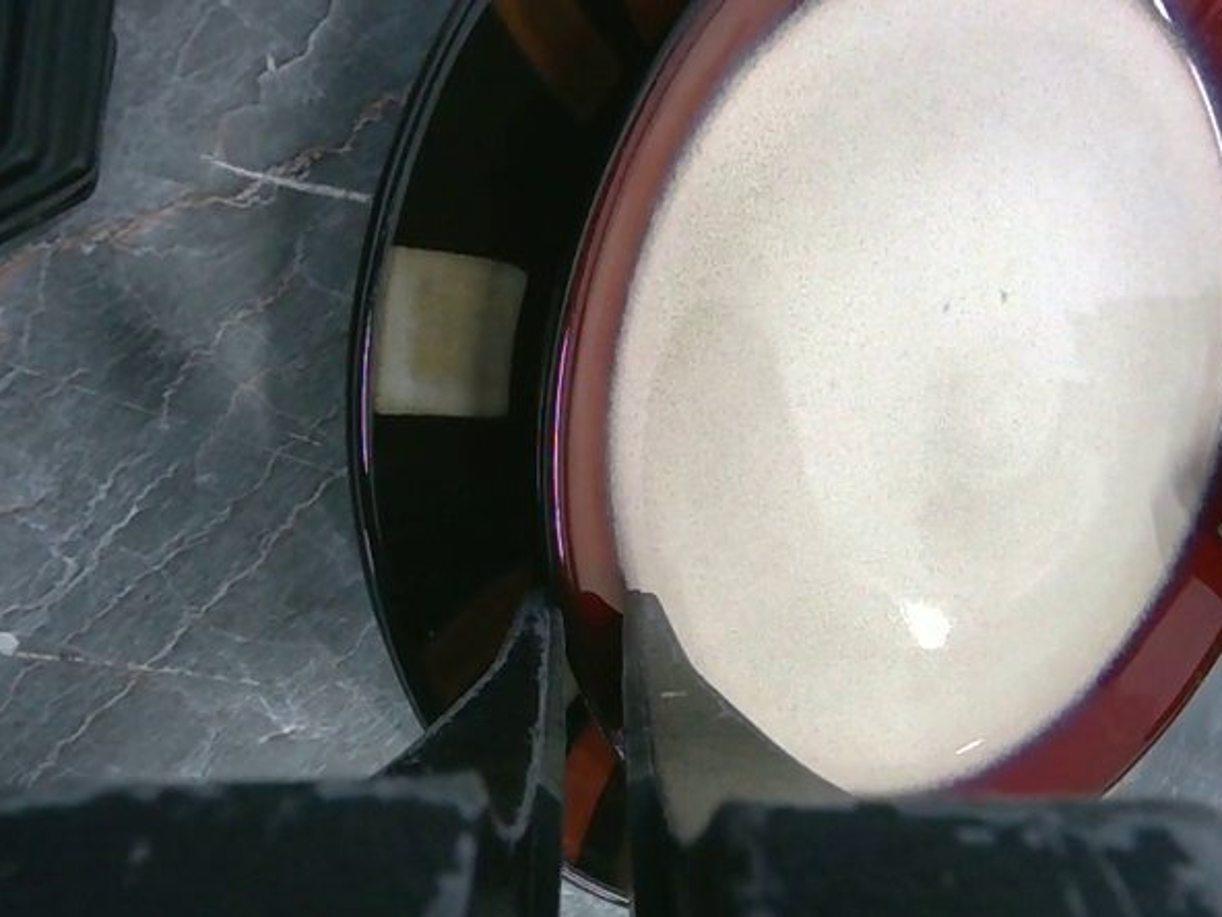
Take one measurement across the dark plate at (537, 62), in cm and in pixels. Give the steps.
Actual size: about 2.9 cm
Opposite edges: (353, 316), (550, 361)
Size in the image = sqrt((550 - 353)^2 + (361 - 316)^2) = 202 px
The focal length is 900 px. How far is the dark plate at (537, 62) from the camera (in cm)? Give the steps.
Depth = focal length * actual size / size in the image = 900 * 2.9 / 202 = 12.9 cm
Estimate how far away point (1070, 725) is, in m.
0.215
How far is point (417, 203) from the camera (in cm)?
12.3
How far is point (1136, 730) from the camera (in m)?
0.218
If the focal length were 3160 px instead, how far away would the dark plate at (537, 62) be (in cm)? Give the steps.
Depth = focal length * actual size / size in the image = 3160 * 2.9 / 202 = 45.4 cm
